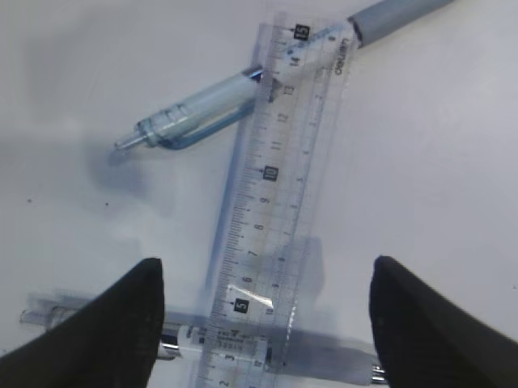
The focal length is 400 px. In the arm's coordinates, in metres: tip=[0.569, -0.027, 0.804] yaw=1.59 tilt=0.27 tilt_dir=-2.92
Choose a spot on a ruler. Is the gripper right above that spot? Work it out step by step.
Ruler: at (281, 149)
Going straight down, the gripper lands at: (269, 261)
Error right in the picture ≈ 0.004 m
Error up in the picture ≈ 0.041 m
Picture right, in the arm's axes = (cos(yaw), sin(yaw)) = (cos(1.59), sin(1.59)) = (-0.019, 1.000)
Picture up, in the arm's axes = (-sin(yaw), cos(yaw)) = (-1.000, -0.019)
Move = error right · picture right + error up · picture up = 0.004 · (-0.019, 1.000) + 0.041 · (-1.000, -0.019) = (-0.041, 0.003) m
Target = tip + move = (0.569, -0.027) + (-0.041, 0.003) = (0.528, -0.024) m
Length of the move = √((-0.041)² + 0.003²) = 0.041 m
Lined up (within 0.02 m)? 0.041 ≥ 0.02, so no
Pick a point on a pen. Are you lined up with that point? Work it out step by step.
Pen: at (179, 125)
Going straight down, the gripper lands at: (269, 261)
Error right in the picture ≈ -0.033 m
Error up in the picture ≈ 0.049 m
Picture right, in the arm's axes = (cos(yaw), sin(yaw)) = (cos(1.59), sin(1.59)) = (-0.019, 1.000)
Picture up, in the arm's axes = (-sin(yaw), cos(yaw)) = (-1.000, -0.019)
Move = error right · picture right + error up · picture up = -0.033 · (-0.019, 1.000) + 0.049 · (-1.000, -0.019) = (-0.048, -0.034) m
Target = tip + move = (0.569, -0.027) + (-0.048, -0.034) = (0.521, -0.061) m
Length of the move = √((-0.048)² + (-0.034)²) = 0.059 m
Lined up (within 0.02 m)? 0.059 ≥ 0.02, so no
